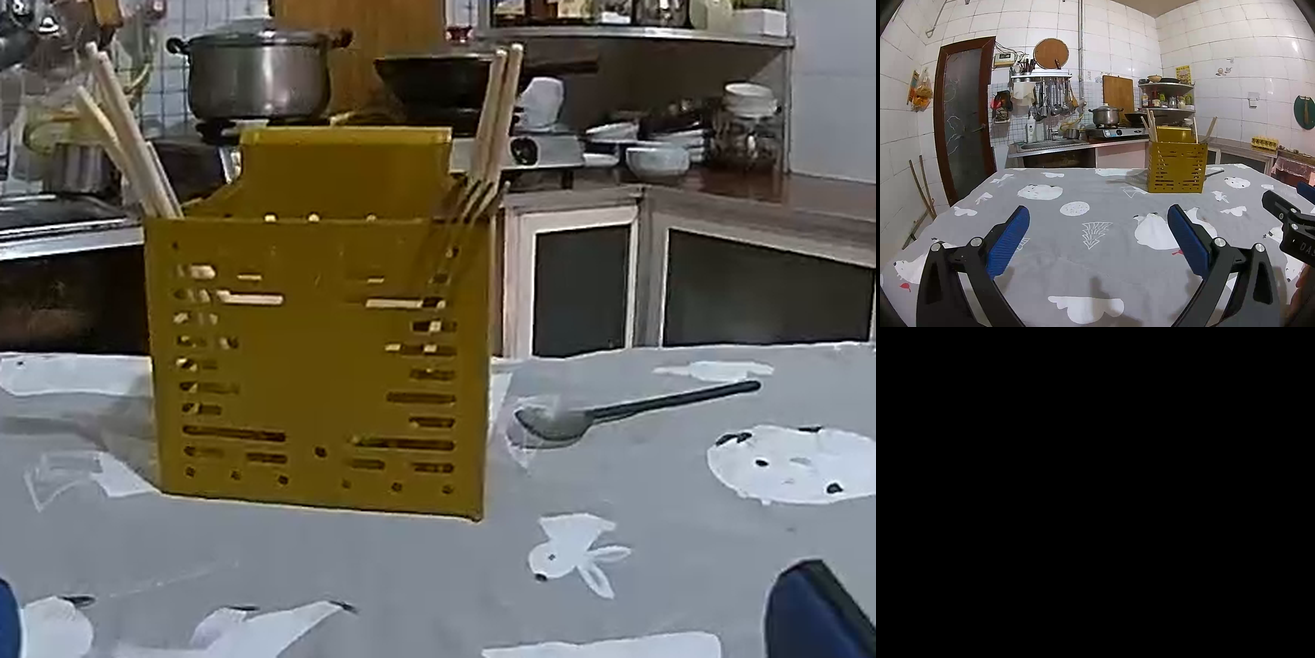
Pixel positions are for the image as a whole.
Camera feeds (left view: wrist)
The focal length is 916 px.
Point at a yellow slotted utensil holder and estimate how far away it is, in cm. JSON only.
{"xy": [321, 366], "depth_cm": 39.3}
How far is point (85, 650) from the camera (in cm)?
28.8
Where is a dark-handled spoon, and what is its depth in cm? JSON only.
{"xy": [625, 407], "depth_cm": 50.2}
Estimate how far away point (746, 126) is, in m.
1.95
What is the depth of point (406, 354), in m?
0.39
